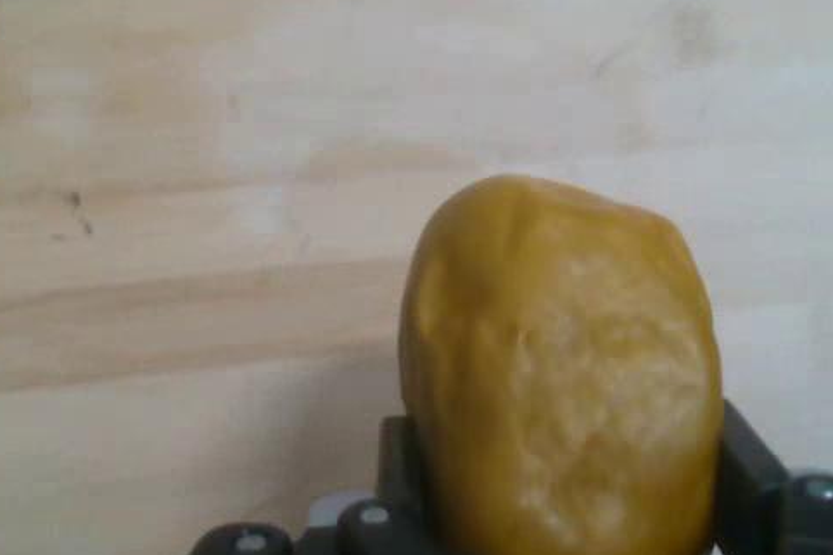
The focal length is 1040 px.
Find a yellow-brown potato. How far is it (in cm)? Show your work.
Position in the image: (562, 374)
Opposite edges: (405, 401), (721, 401)
Apparent size = 721 - 405 = 316 px
Actual size ≈ 4.8 cm
Depth = focal length × actual size / apparent size = 1040 × 4.8 / 316 = 15.8 cm
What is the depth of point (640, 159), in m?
0.295
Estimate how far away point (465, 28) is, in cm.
30.2
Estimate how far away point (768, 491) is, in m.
0.142
